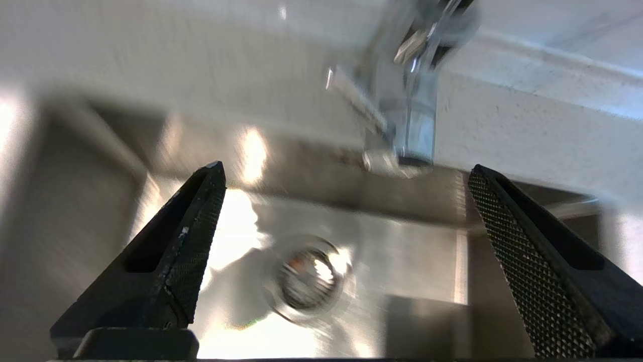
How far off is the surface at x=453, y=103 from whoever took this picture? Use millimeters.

About 313mm from the camera.

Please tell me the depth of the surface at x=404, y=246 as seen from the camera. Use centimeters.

It's about 49.7cm away.

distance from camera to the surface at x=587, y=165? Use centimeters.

Looks like 33.0cm.

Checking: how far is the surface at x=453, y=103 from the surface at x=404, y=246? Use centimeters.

About 25.1cm.

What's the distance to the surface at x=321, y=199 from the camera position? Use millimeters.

Depth: 456mm.

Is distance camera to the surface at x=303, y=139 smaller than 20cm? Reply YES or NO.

NO

